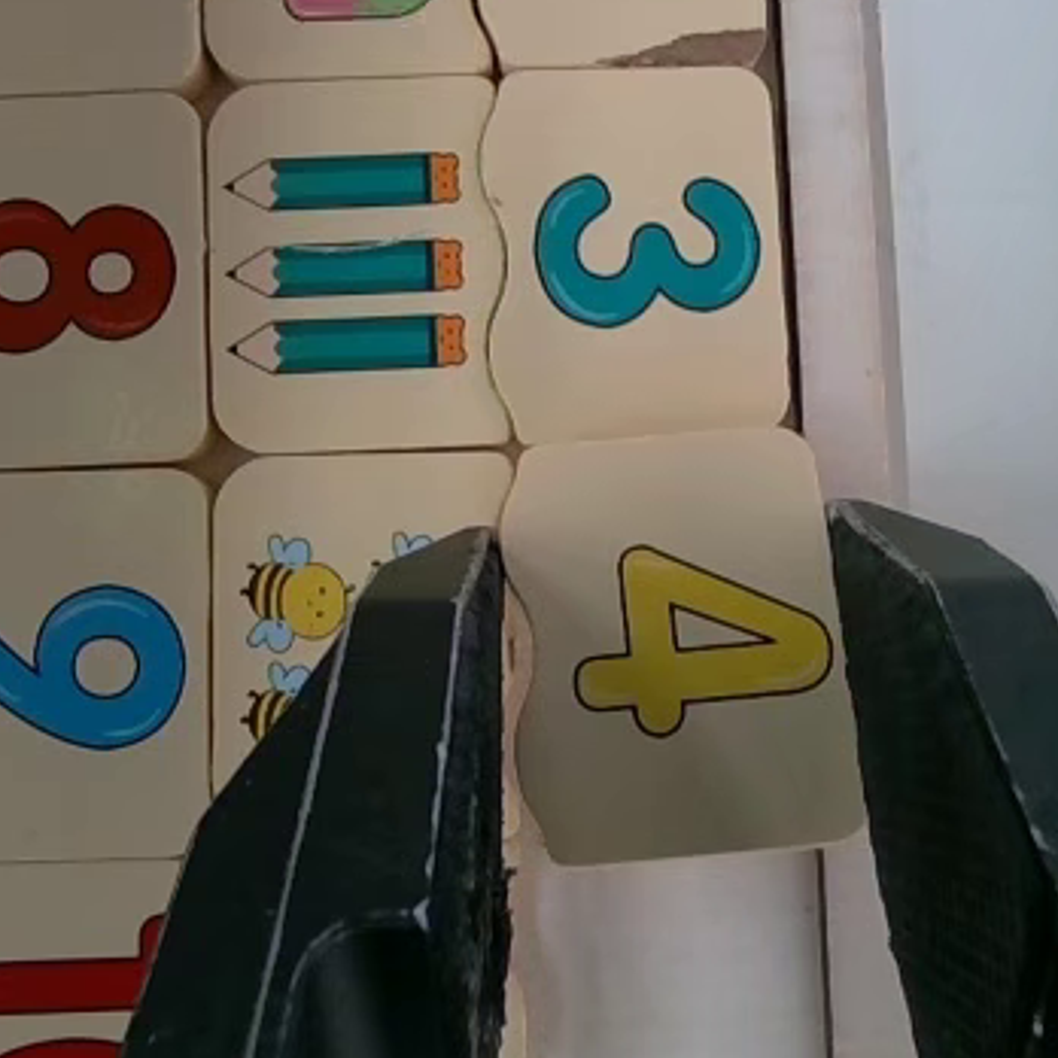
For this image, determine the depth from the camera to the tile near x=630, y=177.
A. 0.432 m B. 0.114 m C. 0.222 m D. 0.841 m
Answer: B
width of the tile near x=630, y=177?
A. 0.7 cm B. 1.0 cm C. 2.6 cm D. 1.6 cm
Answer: C
